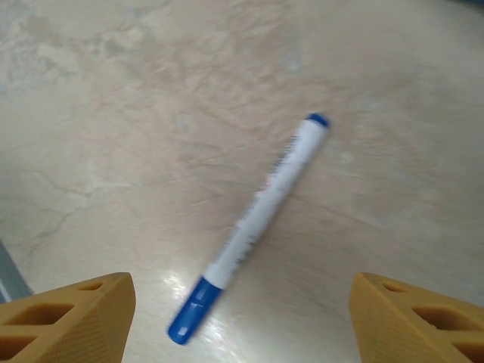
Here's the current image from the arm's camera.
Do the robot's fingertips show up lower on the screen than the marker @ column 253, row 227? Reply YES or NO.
YES.

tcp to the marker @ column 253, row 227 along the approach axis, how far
The marker @ column 253, row 227 is 0.058 metres ahead.

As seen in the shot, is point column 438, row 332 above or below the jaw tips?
Point column 438, row 332 appears below the jaw tips in the shot.

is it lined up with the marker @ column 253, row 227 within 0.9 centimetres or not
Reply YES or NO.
NO

